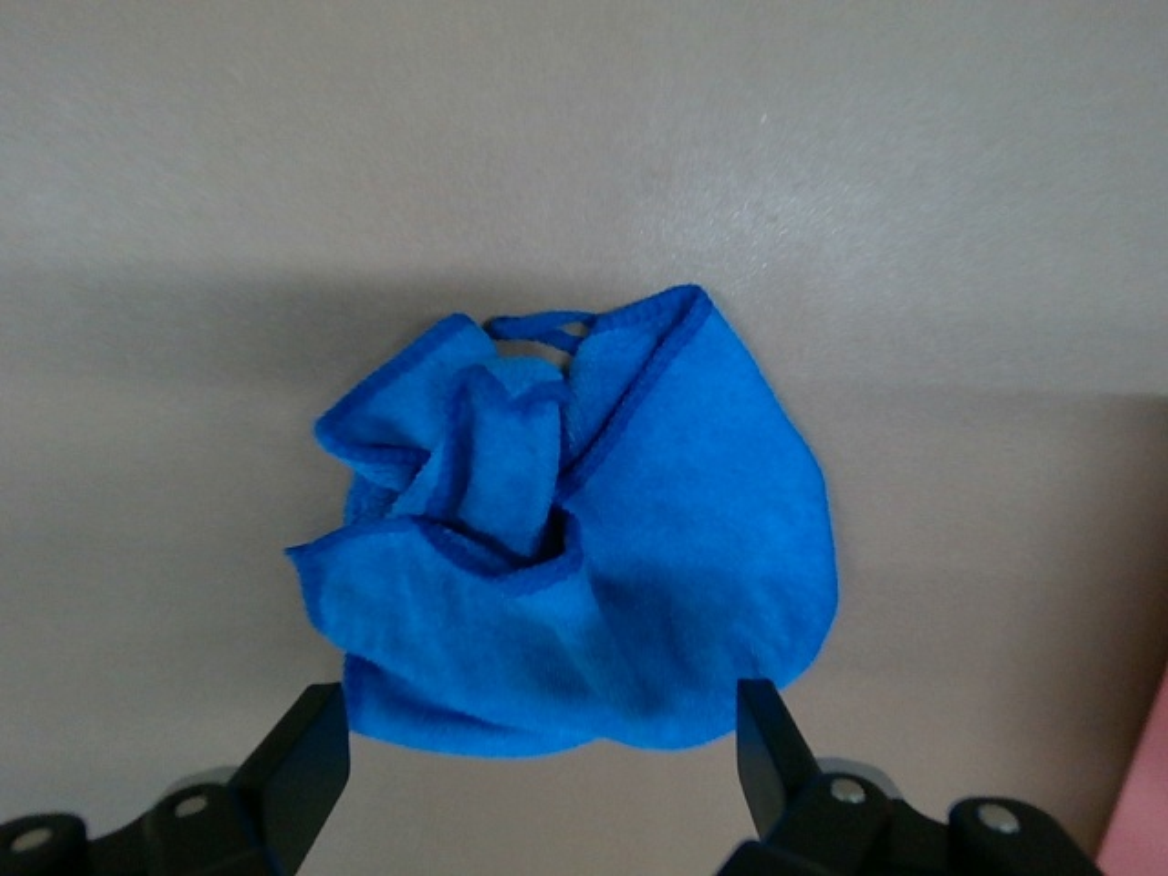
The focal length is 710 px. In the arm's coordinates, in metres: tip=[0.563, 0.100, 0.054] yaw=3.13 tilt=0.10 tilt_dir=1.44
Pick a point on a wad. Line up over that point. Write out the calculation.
Wad: pixel (575, 548)
Spot straight below the gripper: (548, 635)
Error right in the picture: about 0.008 m
Error up in the picture: about 0.031 m
Picture right, in the arm's axes = (cos(yaw), sin(yaw)) = (cos(3.13), sin(3.13)) = (-1.000, 0.012)
Picture up, in the arm's axes = (-sin(yaw), cos(yaw)) = (-0.012, -1.000)
Move = error right * picture right + error up * picture up = 0.008 * (-1.000, 0.012) + 0.031 * (-0.012, -1.000) = (-0.008, -0.031) m
Goal = tip + move = (0.563, 0.100) + (-0.008, -0.031) = (0.555, 0.069) m
Distance to move = sqrt((-0.008)^2 + (-0.031)^2) = 0.032 m
Lined up to begin with (within 0.02 m)? 0.032 >= 0.02, so no
